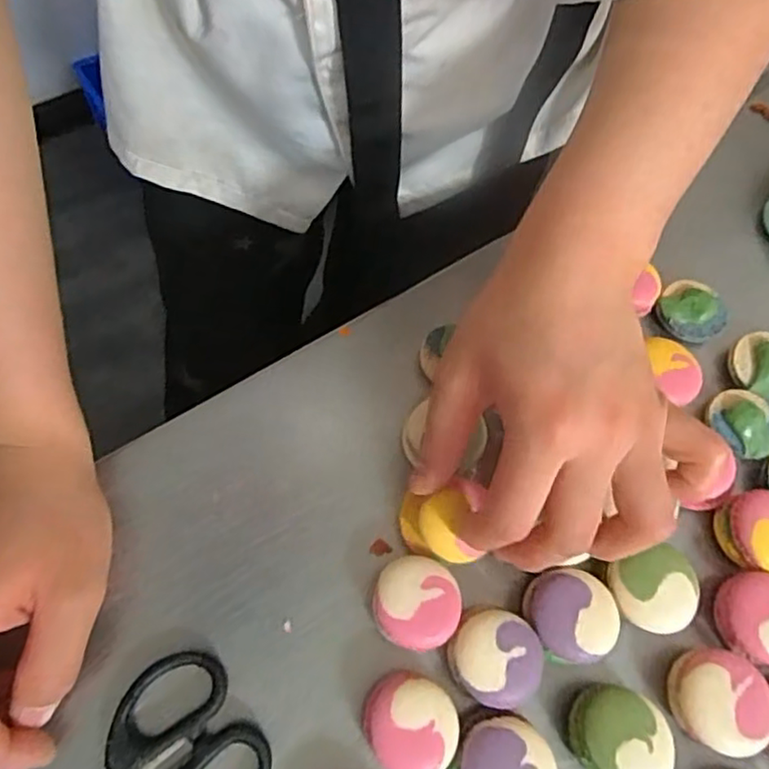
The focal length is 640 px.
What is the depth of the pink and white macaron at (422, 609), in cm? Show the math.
Edge pixels: (417, 555), (417, 652)
Physical size: about 4.3 cm
Size in the image = 652 - 555 = 97 px
Distance from the camera = focal length * physical size / size in the image = 640 * 4.3 / 97 = 28.4 cm
